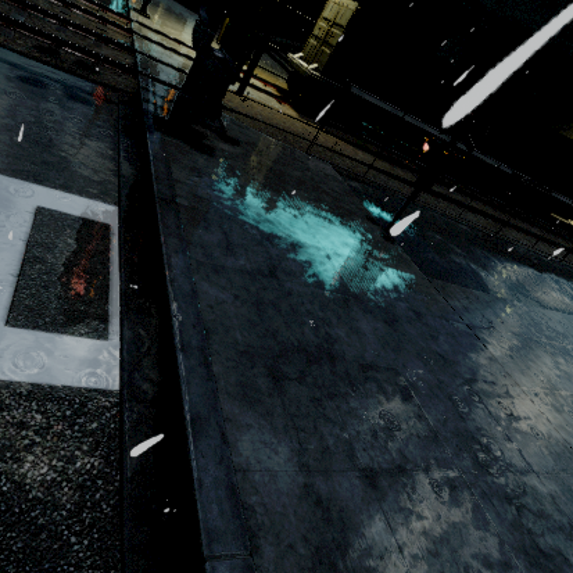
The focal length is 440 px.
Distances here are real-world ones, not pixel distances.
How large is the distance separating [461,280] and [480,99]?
11.0 m

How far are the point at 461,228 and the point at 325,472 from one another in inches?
481

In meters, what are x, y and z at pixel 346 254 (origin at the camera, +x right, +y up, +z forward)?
(0.99, 0.58, 7.55)

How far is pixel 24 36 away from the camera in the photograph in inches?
328

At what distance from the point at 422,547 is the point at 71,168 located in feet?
18.7

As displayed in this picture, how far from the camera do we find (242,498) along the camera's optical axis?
3.26m

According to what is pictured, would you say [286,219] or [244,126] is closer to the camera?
[286,219]

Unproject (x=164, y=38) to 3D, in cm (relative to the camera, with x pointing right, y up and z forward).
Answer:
(-443, 903, 1478)

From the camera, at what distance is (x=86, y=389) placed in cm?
353

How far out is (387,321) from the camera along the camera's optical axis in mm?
6433

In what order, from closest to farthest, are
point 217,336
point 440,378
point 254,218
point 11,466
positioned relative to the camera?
point 11,466
point 217,336
point 440,378
point 254,218

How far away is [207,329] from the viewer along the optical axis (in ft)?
14.3

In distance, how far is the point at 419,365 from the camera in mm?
5931

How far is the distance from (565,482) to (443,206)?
428 inches

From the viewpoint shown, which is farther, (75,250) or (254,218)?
(254,218)

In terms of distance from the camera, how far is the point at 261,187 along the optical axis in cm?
799

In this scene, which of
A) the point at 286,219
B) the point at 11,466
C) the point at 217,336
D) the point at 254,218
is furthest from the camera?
the point at 286,219

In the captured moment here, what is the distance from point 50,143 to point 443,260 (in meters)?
9.11

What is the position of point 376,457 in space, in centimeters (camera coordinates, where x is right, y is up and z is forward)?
(79, -148, 427)

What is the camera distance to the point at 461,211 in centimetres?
1571

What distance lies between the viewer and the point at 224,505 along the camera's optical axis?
3.13m

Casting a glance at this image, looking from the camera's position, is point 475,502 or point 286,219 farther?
point 286,219

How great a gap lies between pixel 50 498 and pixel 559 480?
532 cm
